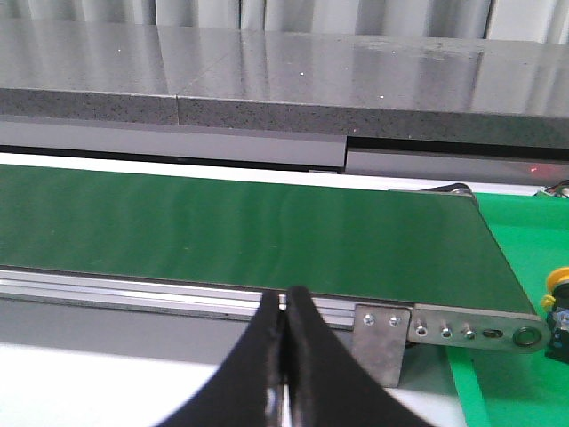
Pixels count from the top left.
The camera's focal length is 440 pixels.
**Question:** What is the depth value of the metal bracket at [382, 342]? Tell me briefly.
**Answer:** It's 28 cm away.

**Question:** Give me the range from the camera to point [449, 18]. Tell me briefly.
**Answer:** 105 cm or so.

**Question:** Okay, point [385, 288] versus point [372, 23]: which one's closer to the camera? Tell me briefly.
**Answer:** Going with point [385, 288].

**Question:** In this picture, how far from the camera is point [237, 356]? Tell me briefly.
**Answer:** Depth: 8 cm.

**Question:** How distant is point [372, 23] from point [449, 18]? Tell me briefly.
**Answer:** Looks like 18 cm.

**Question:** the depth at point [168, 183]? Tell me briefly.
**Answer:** 40 cm from the camera.

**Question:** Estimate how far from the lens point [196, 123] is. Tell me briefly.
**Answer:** The camera is 57 cm from point [196, 123].

